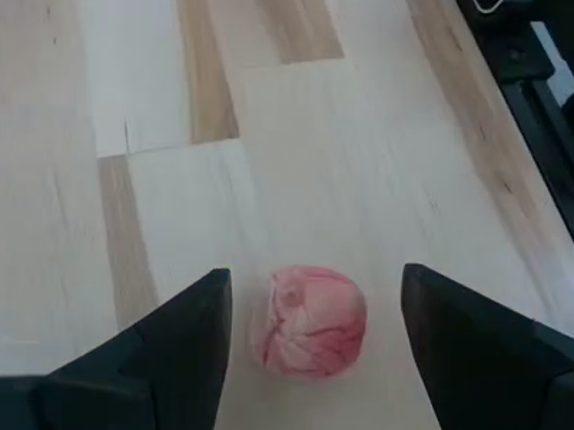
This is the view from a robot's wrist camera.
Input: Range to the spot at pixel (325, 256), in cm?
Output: 13.6
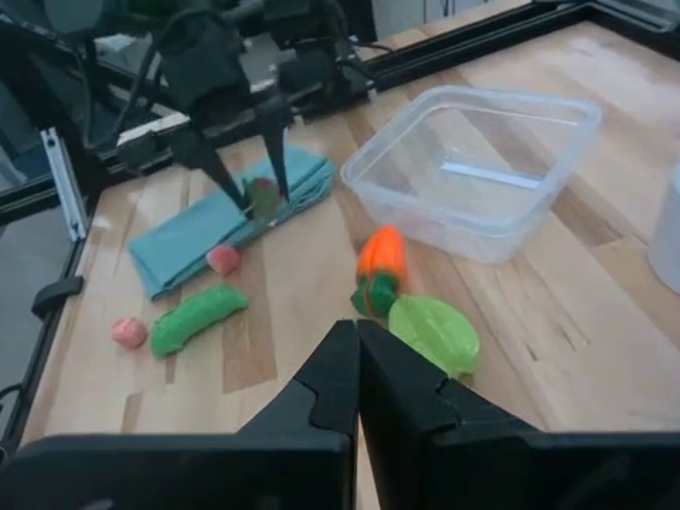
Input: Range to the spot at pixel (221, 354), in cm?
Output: 38.6
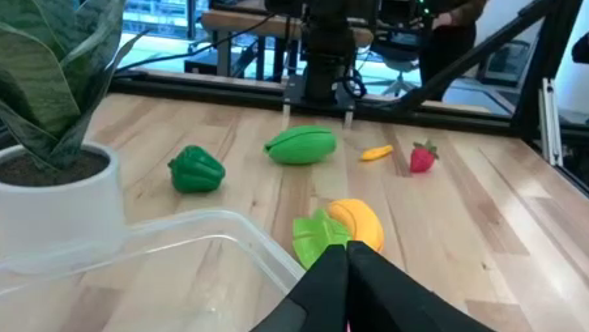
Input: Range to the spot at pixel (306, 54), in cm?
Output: 70.2
